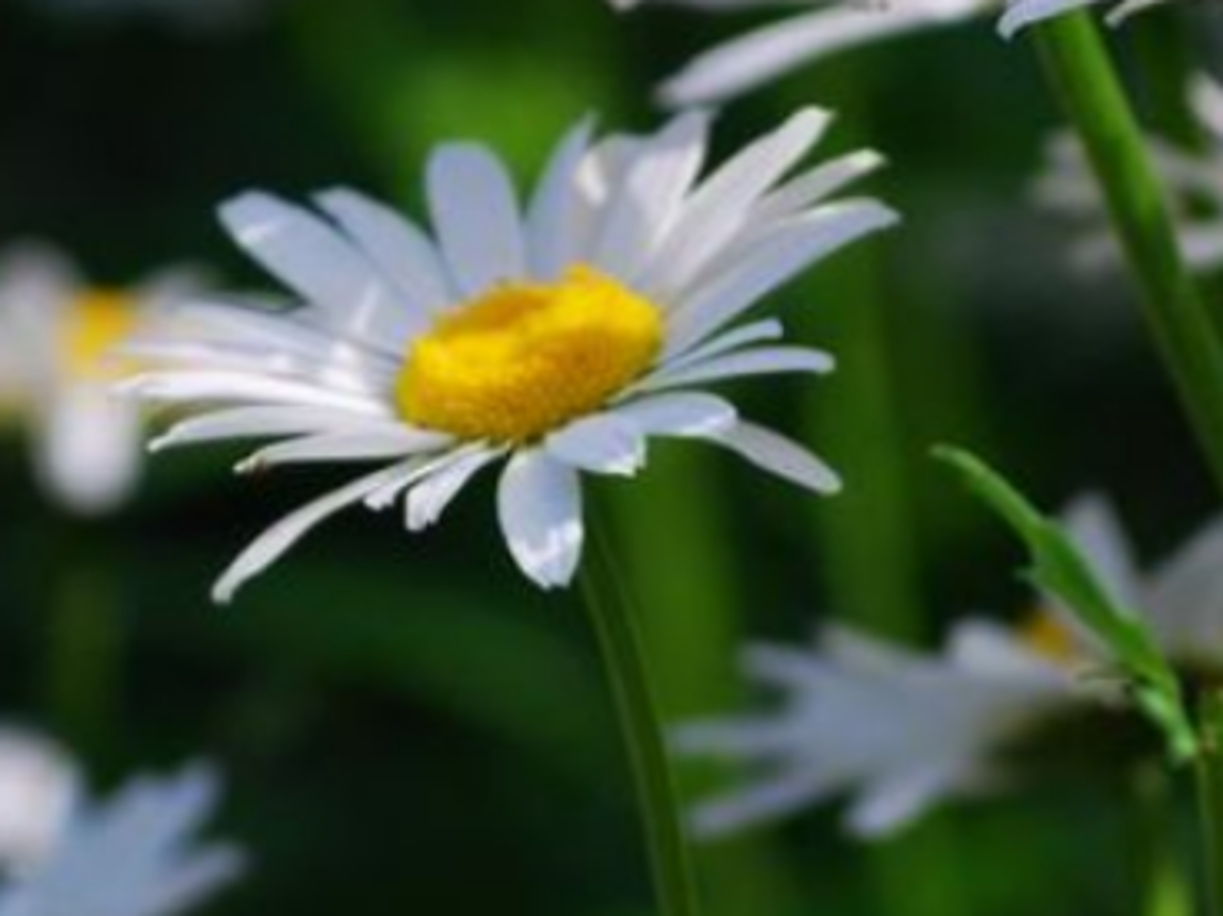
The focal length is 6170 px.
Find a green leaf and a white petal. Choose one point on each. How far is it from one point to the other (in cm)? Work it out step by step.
Green leaf: pixel (1088, 604), depth: about 35.8 cm
White petal: pixel (541, 517), depth: about 37.0 cm
Gap in the image plane: about 3.3 cm
Depth gap = 37.0 - 35.8 = 1.2 cm
Total distance = sqrt(gap in the image plane^2 + depth gap^2) = sqrt(3.3^2 + 1.2^2) = 3.5 cm
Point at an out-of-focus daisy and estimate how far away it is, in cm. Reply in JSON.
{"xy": [1038, 687], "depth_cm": 43.3}
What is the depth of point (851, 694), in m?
0.45
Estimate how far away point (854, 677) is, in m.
0.45
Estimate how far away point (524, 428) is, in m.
0.39
